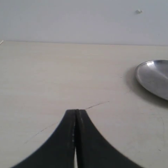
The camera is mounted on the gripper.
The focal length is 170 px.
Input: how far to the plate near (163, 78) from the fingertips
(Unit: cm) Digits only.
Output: 42.6
